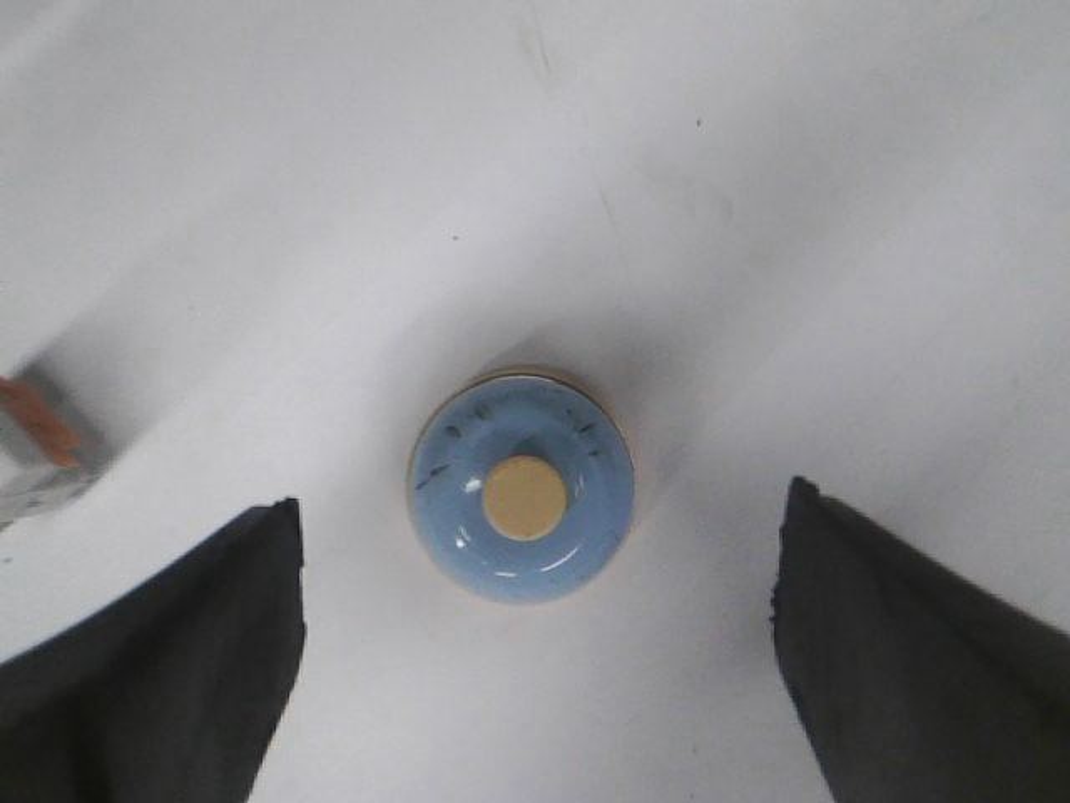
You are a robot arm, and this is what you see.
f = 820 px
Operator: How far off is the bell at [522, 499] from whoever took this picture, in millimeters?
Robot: 191 mm
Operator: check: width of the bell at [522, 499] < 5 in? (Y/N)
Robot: Y
